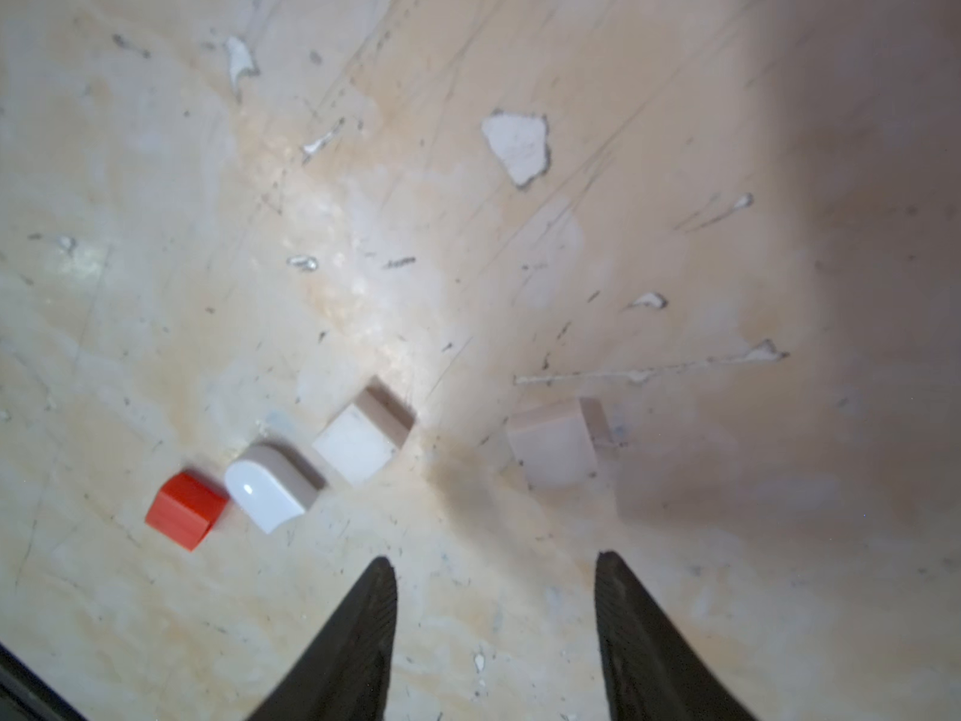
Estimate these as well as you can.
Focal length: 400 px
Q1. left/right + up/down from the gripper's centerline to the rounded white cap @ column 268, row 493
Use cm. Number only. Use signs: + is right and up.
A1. [-6.1, +0.7]

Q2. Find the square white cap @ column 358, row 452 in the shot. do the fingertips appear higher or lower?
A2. lower

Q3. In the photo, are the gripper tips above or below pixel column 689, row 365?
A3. below

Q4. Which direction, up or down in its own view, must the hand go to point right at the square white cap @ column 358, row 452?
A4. up

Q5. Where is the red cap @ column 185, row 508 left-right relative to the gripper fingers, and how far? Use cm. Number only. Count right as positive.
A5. -8.8

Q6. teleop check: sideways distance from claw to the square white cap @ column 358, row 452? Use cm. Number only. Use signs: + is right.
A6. -3.4

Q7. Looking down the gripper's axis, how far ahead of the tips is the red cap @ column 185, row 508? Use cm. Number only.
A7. 2.0

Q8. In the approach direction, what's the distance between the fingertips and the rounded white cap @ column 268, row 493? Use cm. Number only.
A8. 1.7

